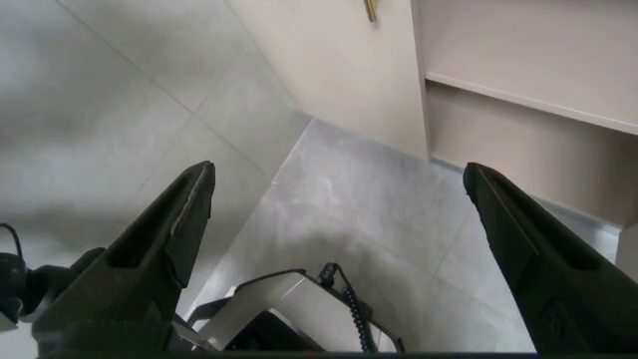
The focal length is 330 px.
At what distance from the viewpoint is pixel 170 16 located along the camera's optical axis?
1.873 feet

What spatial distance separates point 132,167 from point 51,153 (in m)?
0.14

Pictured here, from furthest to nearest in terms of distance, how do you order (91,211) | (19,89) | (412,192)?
(412,192) → (91,211) → (19,89)

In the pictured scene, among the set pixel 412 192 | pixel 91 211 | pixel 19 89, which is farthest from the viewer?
pixel 412 192

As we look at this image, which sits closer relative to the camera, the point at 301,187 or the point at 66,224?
the point at 66,224

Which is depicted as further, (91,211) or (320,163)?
(320,163)

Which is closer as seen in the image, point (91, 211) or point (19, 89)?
point (19, 89)

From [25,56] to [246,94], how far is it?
401mm

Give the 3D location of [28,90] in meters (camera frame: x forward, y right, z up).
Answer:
(0.471, -0.428, 0.132)

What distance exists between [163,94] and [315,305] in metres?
0.59

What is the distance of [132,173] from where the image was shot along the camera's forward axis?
2.137 ft

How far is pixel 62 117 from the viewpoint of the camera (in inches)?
20.32

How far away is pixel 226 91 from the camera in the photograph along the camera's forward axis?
0.72 meters

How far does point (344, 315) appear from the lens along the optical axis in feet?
2.56

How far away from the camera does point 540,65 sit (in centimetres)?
49.8

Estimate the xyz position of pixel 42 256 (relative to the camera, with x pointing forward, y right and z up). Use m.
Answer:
(0.596, -0.516, -0.143)

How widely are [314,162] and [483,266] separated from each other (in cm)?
56.5

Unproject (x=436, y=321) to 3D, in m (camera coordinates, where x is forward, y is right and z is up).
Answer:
(0.776, 0.280, -0.340)

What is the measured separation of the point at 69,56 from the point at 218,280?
0.77 m

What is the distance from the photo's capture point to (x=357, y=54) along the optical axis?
19.04 inches

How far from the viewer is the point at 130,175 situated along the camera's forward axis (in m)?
0.65

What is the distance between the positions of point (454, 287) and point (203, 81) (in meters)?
0.74

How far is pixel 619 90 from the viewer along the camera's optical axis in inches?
17.37
